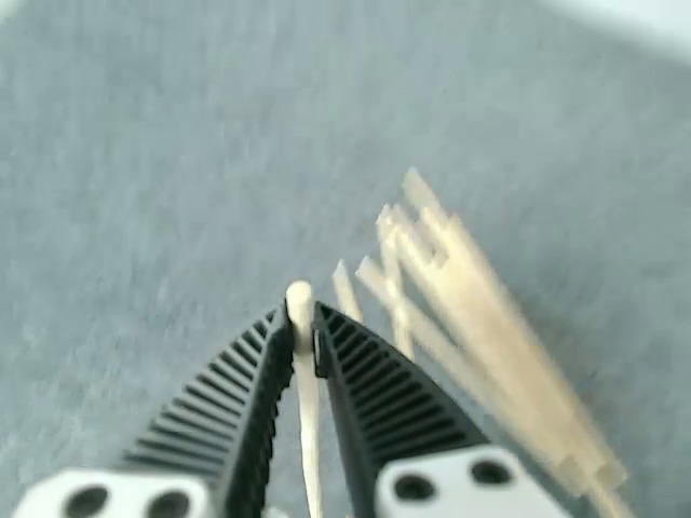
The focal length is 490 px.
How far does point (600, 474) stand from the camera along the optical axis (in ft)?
0.992

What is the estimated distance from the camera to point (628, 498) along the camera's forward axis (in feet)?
0.980

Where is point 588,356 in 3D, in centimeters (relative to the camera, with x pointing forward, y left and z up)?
(32.6, -16.2, -6.4)

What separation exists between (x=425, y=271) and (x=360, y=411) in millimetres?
258

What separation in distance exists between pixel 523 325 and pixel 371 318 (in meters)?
0.103

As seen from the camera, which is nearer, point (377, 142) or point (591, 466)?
point (591, 466)

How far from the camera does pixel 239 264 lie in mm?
344

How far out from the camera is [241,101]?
38.7 centimetres

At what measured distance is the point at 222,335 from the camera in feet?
1.078

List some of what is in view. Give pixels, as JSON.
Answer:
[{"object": "chopstick", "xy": [299, 292]}]

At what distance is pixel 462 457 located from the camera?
2.99 inches

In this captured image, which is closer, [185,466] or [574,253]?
[185,466]

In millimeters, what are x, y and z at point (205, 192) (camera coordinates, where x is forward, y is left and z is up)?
(361, 103, 51)

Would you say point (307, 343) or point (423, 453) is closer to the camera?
point (423, 453)

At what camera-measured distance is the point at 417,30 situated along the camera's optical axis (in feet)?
1.339

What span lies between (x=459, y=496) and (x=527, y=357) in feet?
0.905

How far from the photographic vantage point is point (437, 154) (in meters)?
0.372

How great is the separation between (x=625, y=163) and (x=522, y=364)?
17.9cm
